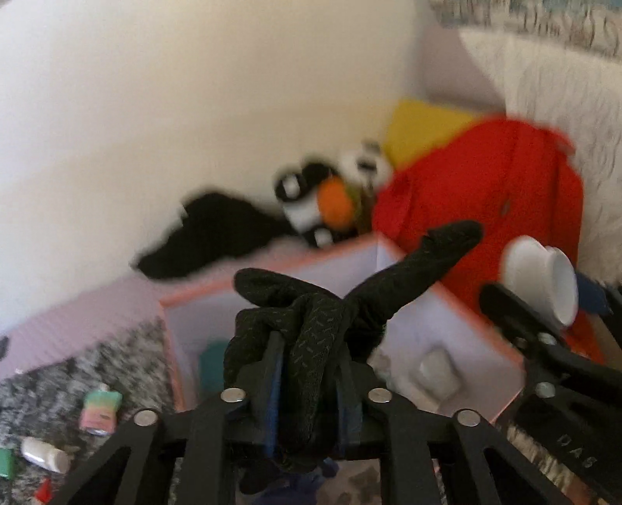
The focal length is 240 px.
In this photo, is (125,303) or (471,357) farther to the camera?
(125,303)

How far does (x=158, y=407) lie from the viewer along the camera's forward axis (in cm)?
29.4

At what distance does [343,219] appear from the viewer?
540 millimetres

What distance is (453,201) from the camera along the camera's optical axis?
0.384m

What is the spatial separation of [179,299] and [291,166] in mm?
472

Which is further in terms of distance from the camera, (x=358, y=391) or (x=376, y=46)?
(x=376, y=46)

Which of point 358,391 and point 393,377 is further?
point 393,377

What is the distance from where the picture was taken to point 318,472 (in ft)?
0.696

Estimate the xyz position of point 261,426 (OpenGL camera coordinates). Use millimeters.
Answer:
(-13, -47, -65)

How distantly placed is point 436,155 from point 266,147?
15.31 inches

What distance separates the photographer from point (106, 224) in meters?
0.514

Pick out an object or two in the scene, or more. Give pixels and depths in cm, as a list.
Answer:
- pink box (467, 330): 28.2 cm
- black glove (311, 342): 9.7 cm

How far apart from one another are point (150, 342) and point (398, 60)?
0.925m

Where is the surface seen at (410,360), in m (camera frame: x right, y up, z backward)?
(0.145, -0.140, -0.341)

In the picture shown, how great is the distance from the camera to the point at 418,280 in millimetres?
114

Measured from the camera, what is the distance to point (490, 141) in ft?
1.188

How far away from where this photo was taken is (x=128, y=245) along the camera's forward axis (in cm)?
56.5

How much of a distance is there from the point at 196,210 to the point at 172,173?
108mm
